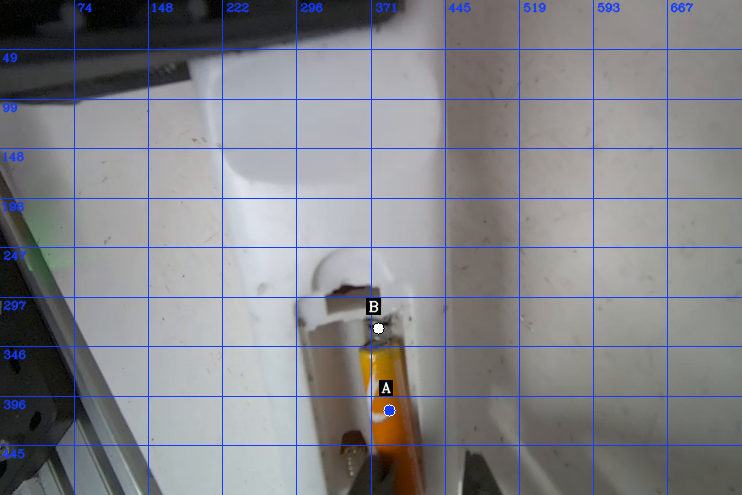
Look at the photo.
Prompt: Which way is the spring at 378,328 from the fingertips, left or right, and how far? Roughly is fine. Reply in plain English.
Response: 0.01 m left, approximately.

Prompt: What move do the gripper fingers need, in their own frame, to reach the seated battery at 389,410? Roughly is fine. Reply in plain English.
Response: It needs 0.01 m left, 0.02 m up and 0.00 m forward.

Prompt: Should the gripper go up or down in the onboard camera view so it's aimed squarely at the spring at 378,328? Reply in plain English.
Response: Up.

